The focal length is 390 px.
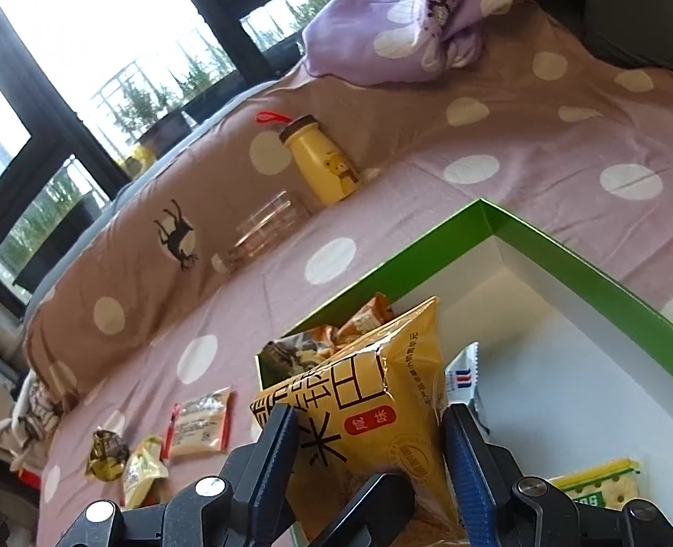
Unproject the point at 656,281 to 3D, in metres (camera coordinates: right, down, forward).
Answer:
(0.224, -0.001, 0.206)

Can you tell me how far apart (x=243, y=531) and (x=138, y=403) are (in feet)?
1.543

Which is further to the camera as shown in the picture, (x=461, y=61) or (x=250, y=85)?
(x=250, y=85)

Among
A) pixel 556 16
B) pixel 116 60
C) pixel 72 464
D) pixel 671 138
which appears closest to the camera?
pixel 671 138

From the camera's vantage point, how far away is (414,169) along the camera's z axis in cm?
48.2

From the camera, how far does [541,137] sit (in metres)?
0.406

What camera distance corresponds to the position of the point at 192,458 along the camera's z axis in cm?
32.9

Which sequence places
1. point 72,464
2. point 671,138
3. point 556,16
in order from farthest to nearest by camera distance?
point 556,16 > point 72,464 > point 671,138

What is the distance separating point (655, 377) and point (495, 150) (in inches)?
13.76

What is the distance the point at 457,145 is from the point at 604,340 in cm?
36.2

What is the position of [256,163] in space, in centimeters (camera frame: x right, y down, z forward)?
(-12.2, -16.8, 56.8)

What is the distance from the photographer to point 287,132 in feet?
1.752

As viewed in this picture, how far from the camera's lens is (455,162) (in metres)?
0.449

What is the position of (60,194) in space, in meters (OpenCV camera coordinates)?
(-0.939, -0.293, 1.058)

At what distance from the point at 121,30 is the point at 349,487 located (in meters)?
1.373

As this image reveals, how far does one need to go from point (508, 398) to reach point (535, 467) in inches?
1.94

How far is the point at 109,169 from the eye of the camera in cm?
105.2

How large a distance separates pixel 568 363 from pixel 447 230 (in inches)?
4.78

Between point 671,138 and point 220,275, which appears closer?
point 671,138

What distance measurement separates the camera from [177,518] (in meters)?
0.061

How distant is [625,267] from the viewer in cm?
22.9

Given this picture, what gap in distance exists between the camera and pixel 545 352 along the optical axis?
8.66 inches

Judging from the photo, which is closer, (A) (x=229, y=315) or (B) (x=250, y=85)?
(A) (x=229, y=315)
